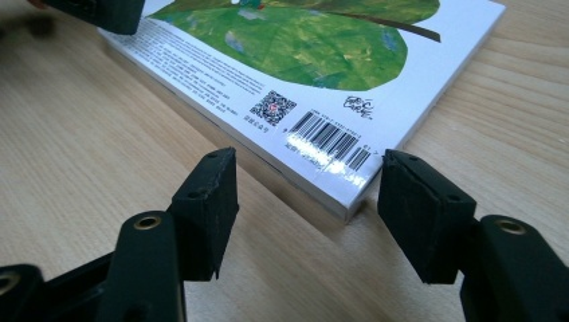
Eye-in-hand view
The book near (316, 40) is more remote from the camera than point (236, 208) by 0.9 inches.
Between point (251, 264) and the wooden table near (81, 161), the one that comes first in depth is point (251, 264).
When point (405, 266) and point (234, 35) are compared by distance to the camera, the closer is point (405, 266).
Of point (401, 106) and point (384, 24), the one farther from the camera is point (384, 24).
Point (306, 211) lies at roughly 4.5 inches from the camera.
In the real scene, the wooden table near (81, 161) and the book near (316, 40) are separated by 4.8 inches, point to point.
